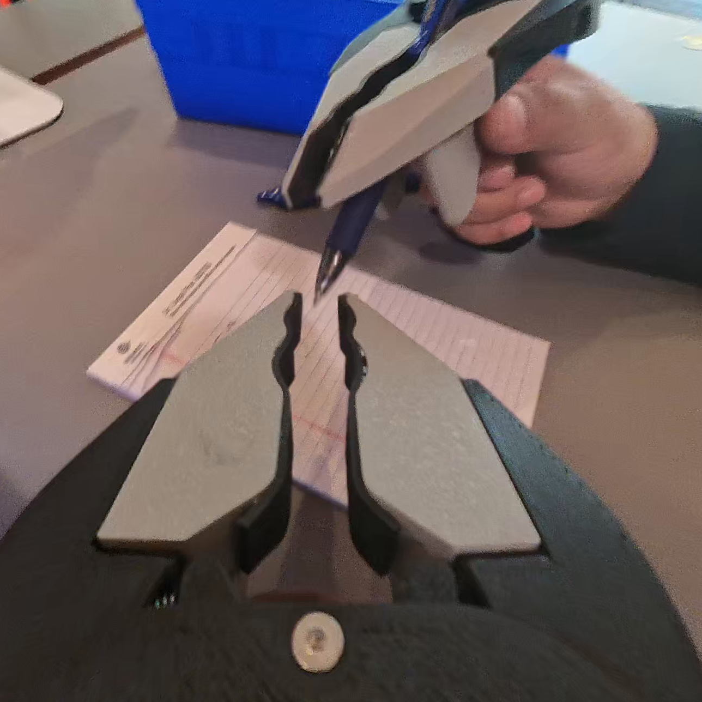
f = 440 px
[INFO] the surface at [621, 345] depth (from camera) (cm): 25.2
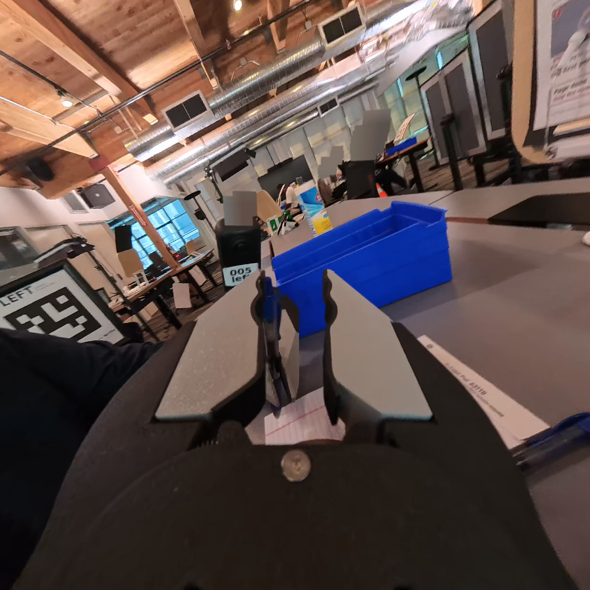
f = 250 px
[INFO] the surface at [237, 273] depth (from camera) (cm): 28.2
